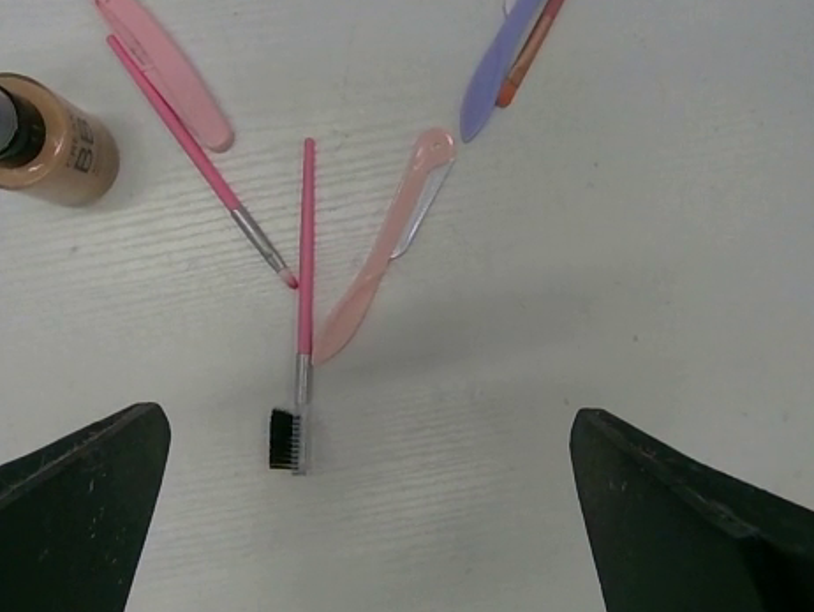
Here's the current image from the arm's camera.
If the robot must leave behind whichever item appears nearer the bottom of the photo, which of the purple flat stick at pixel (517, 30) or the dark cap at pixel (32, 138) does it take?
A: the dark cap
B: the purple flat stick
-> B: the purple flat stick
Is the flat pink stick at pixel (166, 60) closer to the image's right edge than to its left edge?
A: yes
B: no
-> B: no
To guide a person at the camera from the flat pink stick at pixel (166, 60) to the peach flat stick at pixel (388, 233), do I say go right or left?
A: left
B: right
-> B: right
If you walked around to the far side and faced the camera, would the thin pink brush at pixel (214, 179) be on your right or left relative to the dark cap at pixel (32, 138)?
A: right
B: left
-> B: left
Horizontally in the camera view, the space between the peach flat stick at pixel (388, 233) and the thin pink brush at pixel (214, 179) lies on which side of the thin pink brush at pixel (214, 179), right or left?
A: right
B: left
-> A: right
